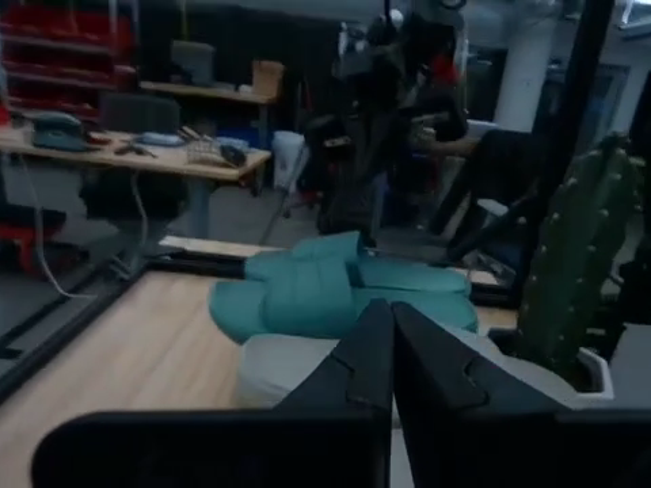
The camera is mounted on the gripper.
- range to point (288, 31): 16.6 ft
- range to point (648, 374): 7.3 ft
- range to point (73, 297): 8.2 ft
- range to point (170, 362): 2.0 ft
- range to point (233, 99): 16.9 ft
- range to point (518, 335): 1.4 ft
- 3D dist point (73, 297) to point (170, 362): 7.4 ft
